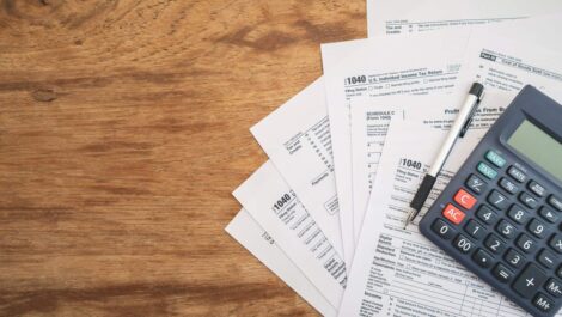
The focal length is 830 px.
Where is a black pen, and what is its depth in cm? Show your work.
Location: (446, 148)
Edge pixels: (404, 229), (481, 84)
Span in pixels = √((481 − 404)² + (229 − 84)²) = 164 px
True span ≈ 13.7 cm
Depth = focal length × true span / span in pixels = 830 × 13.7 / 164 = 69.3 cm
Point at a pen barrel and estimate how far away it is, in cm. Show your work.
Location: (453, 134)
Edge pixels: (432, 174), (474, 96)
Span in pixels = √((474 − 432)² + (174 − 96)²) = 89 px
True span ≈ 7.4 cm
Depth = focal length × true span / span in pixels = 830 × 7.4 / 89 = 69.0 cm
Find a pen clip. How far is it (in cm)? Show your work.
Location: (471, 116)
Edge pixels: (460, 136), (483, 91)
Span in pixels = √((483 − 460)² + (136 − 91)²) = 51 px
True span ≈ 4.3 cm
Depth = focal length × true span / span in pixels = 830 × 4.3 / 51 = 70.0 cm
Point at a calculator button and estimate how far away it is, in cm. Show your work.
Location: (529, 281)
Edge pixels: (519, 293), (539, 269)
Span in pixels = √((539 − 519)² + (293 − 269)²) = 31 px
True span ≈ 2.5 cm
Depth = focal length × true span / span in pixels = 830 × 2.5 / 31 = 66.9 cm
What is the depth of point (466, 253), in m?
0.684
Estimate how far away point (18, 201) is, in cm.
73.8
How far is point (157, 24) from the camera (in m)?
0.726
